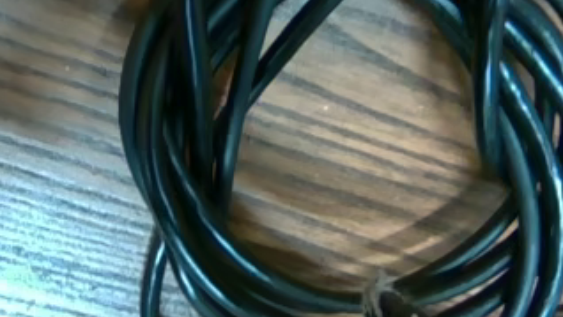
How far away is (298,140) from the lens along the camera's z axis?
0.444 ft

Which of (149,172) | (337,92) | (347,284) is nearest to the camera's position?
(149,172)

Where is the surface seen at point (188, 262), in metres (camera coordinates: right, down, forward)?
(-0.020, 0.022, 0.121)

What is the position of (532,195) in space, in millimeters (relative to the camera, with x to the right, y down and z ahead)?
(53, 8, 135)

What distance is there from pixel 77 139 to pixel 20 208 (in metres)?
0.021

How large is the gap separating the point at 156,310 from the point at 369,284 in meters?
0.055

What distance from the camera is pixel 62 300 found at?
13.4 centimetres

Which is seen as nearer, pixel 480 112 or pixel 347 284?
pixel 480 112

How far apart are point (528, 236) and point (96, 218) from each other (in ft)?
0.313

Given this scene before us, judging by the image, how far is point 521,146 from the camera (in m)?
0.134

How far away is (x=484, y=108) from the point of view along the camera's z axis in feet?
0.423

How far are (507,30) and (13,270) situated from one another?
0.393 feet

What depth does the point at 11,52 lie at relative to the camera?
110mm

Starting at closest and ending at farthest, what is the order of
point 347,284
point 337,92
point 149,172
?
point 149,172 → point 337,92 → point 347,284

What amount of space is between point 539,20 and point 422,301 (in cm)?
6.9

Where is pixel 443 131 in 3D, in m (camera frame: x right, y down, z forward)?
(0.037, -0.007, 0.145)

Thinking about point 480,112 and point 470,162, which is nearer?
point 480,112

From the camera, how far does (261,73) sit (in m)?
0.122

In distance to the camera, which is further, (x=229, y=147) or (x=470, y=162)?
(x=470, y=162)

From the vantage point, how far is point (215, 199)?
12.1 centimetres

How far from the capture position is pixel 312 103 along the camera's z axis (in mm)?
133

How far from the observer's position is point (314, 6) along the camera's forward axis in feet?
0.380

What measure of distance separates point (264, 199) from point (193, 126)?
3.3 centimetres
